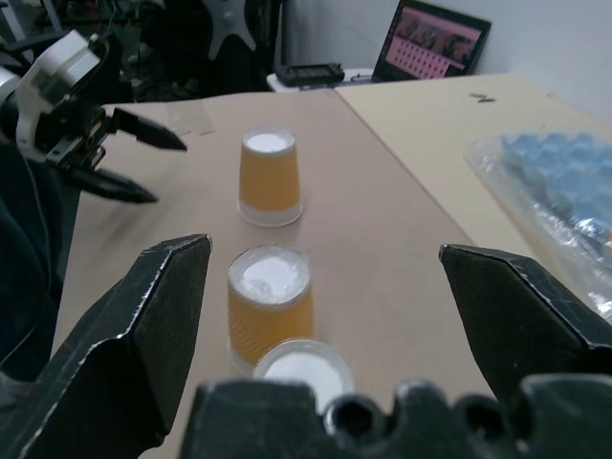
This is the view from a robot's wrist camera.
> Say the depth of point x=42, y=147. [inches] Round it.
13
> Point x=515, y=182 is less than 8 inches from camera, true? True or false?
False
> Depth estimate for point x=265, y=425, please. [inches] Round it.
2
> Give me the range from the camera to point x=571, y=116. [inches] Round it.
26
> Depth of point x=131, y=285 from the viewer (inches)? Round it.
3
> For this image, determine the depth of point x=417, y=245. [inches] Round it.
16
